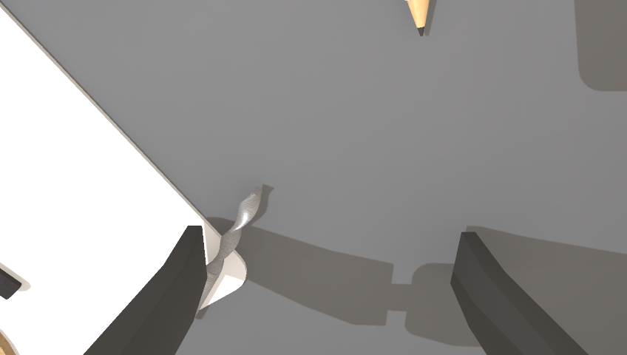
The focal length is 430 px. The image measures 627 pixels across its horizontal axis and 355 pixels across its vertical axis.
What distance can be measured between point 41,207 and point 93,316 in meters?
0.054

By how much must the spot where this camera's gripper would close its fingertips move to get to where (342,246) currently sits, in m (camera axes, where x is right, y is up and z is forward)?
(0.005, 0.002, 0.007)

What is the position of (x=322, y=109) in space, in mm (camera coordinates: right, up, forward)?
(3, 22, 141)

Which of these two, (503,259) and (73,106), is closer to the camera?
(73,106)

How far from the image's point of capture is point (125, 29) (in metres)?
0.130

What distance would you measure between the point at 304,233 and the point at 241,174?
3.3 cm

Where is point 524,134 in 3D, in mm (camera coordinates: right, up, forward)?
(70, 14, 143)

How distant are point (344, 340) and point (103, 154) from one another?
12.3 cm

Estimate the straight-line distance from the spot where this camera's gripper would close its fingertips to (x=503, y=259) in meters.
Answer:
0.067

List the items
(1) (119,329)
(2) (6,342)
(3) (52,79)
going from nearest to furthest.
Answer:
(1) (119,329)
(3) (52,79)
(2) (6,342)

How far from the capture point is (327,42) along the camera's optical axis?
0.131 m

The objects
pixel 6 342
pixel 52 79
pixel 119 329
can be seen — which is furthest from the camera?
pixel 6 342

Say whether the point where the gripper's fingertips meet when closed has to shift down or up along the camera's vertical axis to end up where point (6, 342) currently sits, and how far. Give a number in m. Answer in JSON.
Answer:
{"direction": "down", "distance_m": 0.044}

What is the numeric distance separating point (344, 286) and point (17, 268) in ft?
0.427

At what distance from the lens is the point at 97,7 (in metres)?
0.128

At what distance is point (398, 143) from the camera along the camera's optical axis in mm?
146

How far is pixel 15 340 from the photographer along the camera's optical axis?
7.53 inches

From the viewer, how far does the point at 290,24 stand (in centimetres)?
12.9

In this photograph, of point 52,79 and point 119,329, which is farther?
point 52,79

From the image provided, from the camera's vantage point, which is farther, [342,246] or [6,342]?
[6,342]

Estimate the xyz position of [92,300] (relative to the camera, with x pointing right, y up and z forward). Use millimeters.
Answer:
(-91, -51, 179)

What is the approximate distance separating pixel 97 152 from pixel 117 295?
0.064 metres

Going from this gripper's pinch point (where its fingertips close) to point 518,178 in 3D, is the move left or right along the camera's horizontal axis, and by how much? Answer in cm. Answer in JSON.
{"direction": "right", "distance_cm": 6.5}

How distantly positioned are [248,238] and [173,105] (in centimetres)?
5.6

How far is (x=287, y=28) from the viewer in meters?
0.129

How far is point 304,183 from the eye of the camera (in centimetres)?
15.3

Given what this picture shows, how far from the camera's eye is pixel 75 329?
0.187m
